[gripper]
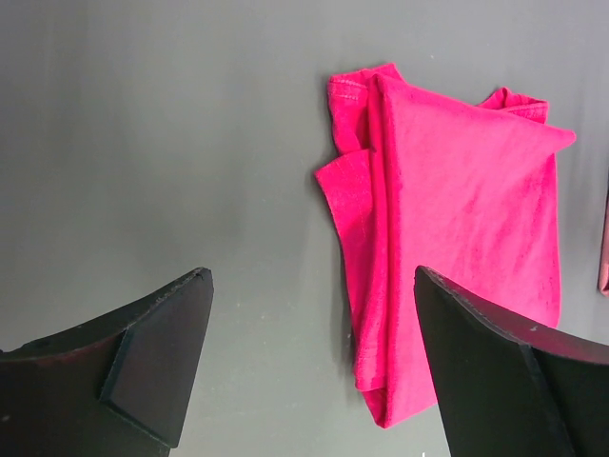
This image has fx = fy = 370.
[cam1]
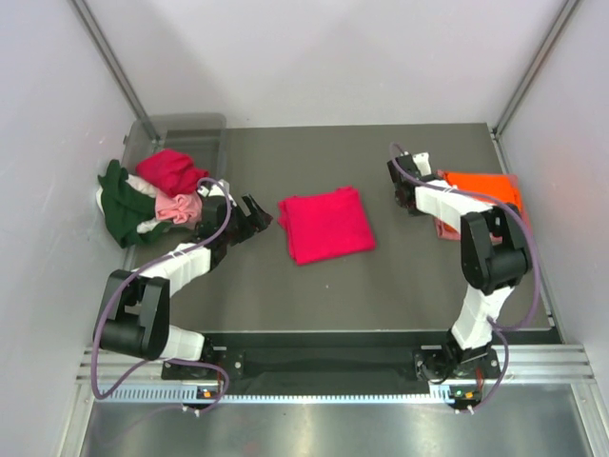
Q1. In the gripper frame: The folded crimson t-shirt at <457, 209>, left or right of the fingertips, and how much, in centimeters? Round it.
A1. 10 cm right.

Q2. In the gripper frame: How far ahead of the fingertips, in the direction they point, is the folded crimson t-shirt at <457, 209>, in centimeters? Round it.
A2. 10 cm.

